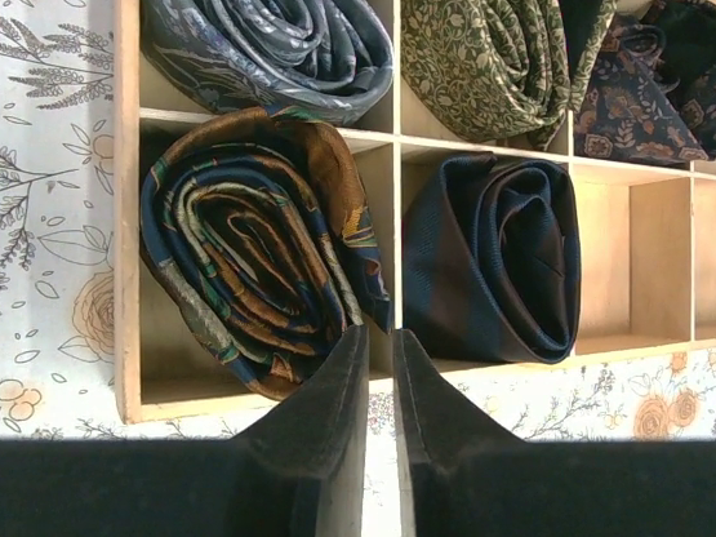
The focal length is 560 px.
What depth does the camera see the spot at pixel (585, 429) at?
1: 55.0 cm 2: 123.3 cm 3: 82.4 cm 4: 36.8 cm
4
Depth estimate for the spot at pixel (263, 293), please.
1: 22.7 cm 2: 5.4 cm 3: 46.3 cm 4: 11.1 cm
1
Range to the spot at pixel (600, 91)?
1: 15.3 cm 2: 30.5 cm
2
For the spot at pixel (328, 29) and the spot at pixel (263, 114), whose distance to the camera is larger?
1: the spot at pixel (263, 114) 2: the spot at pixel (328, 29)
2
